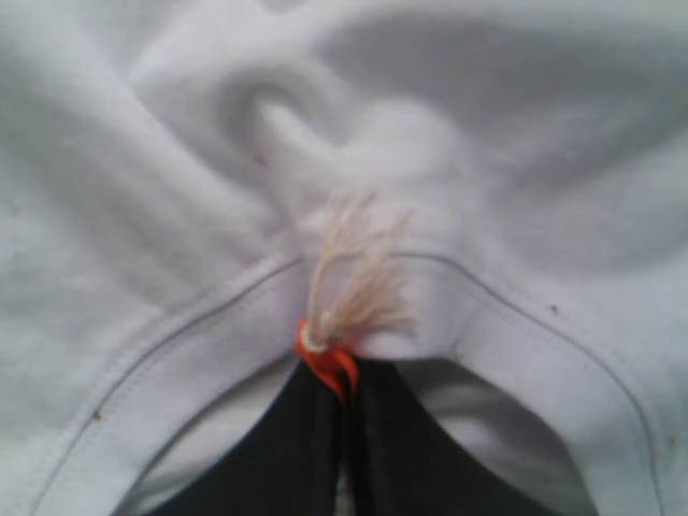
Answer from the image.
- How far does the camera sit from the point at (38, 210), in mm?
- Looks like 119 millimetres.
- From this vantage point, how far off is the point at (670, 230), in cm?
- About 12.5 centimetres from the camera.
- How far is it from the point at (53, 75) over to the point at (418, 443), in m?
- Best guess: 0.102 metres.
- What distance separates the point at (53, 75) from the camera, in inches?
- It's 4.4 inches away.
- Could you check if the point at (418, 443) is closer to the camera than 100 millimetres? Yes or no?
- yes
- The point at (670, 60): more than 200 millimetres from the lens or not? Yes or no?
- no
